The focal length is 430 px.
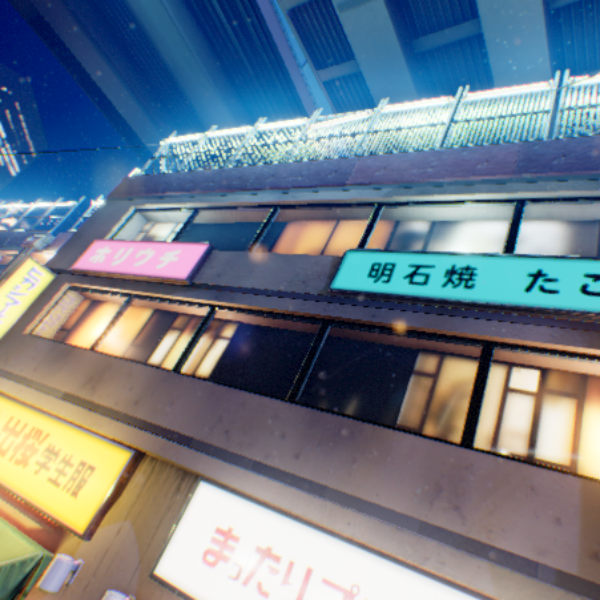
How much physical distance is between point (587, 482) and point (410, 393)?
2615mm

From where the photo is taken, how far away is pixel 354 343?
7.58 meters

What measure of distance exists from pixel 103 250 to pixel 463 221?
30.8 ft

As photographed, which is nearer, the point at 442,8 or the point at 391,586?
the point at 391,586

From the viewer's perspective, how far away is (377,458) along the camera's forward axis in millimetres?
5493

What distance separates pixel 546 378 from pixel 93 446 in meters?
7.66

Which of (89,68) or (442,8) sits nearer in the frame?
(442,8)

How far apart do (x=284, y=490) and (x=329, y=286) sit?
3.43 metres

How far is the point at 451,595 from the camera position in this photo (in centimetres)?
438

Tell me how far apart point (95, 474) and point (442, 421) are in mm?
5867

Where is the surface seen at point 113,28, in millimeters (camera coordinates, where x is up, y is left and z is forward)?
(16606, 11237, 27051)

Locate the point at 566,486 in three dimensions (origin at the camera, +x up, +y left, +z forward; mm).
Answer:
(-2020, -2893, 4383)

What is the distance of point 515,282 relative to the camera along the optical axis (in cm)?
605

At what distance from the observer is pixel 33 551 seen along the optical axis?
6981mm

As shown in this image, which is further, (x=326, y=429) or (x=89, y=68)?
(x=89, y=68)

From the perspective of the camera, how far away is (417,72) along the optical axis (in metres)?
18.8

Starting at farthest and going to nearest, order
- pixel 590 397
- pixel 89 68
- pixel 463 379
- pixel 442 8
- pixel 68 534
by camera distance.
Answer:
pixel 89 68 → pixel 442 8 → pixel 68 534 → pixel 463 379 → pixel 590 397

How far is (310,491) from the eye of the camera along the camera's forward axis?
562cm

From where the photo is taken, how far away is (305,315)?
7.75 metres

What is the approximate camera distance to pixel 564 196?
22.3 ft

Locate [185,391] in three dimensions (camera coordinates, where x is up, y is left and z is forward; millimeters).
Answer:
(-1610, 1969, 7723)

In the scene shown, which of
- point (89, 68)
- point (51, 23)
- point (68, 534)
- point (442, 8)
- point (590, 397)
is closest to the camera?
point (590, 397)

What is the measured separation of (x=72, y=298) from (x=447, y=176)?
33.6 ft
